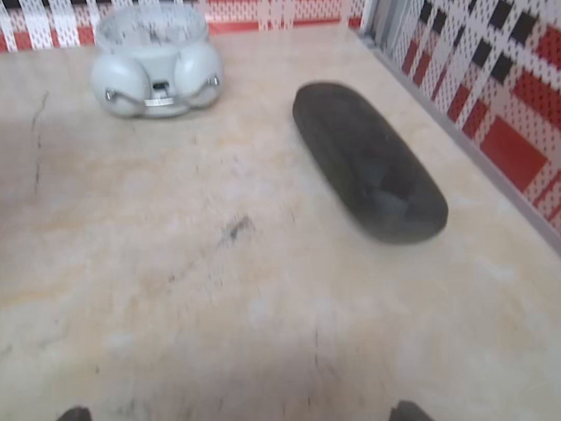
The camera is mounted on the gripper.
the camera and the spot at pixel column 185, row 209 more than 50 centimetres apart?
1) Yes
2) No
2
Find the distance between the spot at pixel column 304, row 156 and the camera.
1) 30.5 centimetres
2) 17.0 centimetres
1
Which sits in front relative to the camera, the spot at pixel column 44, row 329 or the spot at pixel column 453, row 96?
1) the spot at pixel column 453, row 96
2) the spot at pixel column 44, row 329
2
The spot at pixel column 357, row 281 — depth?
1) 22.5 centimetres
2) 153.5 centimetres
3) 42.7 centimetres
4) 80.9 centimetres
1
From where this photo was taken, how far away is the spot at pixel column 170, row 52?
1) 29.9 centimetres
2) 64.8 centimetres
1
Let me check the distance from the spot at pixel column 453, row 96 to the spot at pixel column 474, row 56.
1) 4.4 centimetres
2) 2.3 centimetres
1
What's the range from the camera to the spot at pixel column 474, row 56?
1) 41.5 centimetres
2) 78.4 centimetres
1
